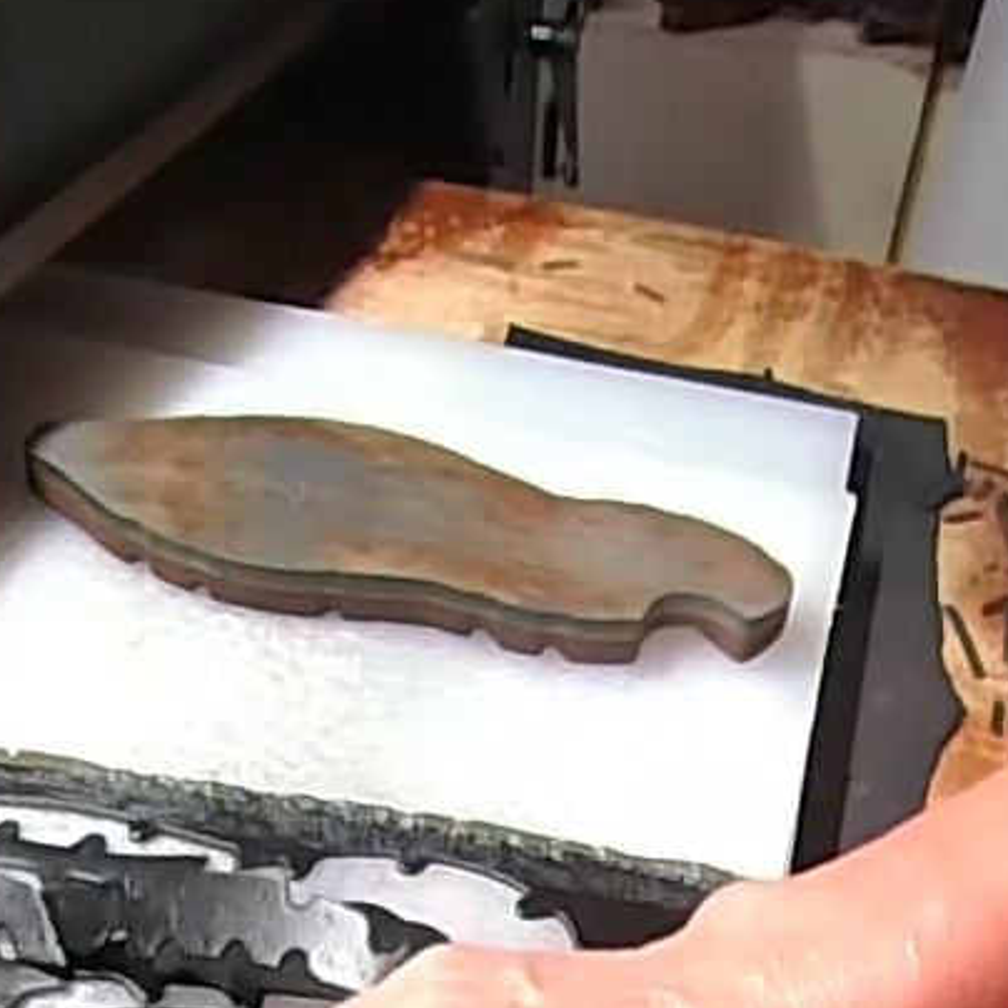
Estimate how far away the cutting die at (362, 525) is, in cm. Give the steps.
Edges: (24, 471), (792, 599)
Real size: about 30.0 cm
Size in the image = sqrt((792 - 24)^2 + (599 - 471)^2) = 779 px
Focal length: about 1490 px
Distance from the camera = focal length * real size / size in the image = 1490 * 30.0 / 779 = 57.4 cm
